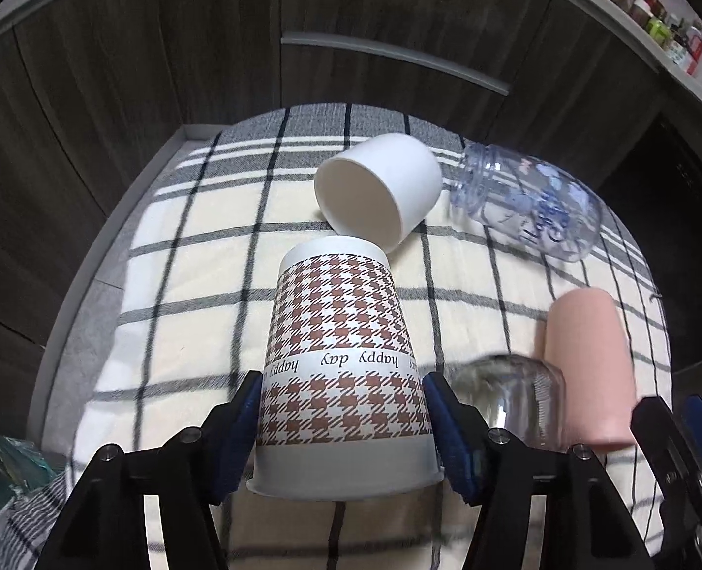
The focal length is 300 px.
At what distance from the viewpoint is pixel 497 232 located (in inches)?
9.31

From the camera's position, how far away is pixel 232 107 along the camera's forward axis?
793 millimetres

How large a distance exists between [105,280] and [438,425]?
3.076ft

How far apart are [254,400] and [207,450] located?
0.028 meters

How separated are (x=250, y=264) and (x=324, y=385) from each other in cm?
13.0

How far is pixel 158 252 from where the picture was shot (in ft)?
0.612

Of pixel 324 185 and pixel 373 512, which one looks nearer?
pixel 373 512

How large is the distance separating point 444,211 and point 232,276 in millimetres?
172

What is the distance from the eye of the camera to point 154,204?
20.6cm

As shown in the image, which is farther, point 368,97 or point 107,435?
point 368,97

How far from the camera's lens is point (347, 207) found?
18.5 cm

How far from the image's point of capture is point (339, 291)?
0.350ft

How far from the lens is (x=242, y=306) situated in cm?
17.7

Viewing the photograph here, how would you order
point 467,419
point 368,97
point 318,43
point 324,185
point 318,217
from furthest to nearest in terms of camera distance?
point 368,97
point 318,43
point 318,217
point 324,185
point 467,419

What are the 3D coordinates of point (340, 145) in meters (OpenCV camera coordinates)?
(-0.009, -0.130, 0.260)

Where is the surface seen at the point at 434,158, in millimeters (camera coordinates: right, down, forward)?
(55, -84, 181)

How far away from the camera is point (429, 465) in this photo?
3.08 inches

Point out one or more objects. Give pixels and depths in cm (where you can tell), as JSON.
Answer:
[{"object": "white cup", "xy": [377, 193], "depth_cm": 16.0}, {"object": "green bag", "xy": [8, 467]}, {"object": "houndstooth paper cup", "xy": [342, 360], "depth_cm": 8.8}]
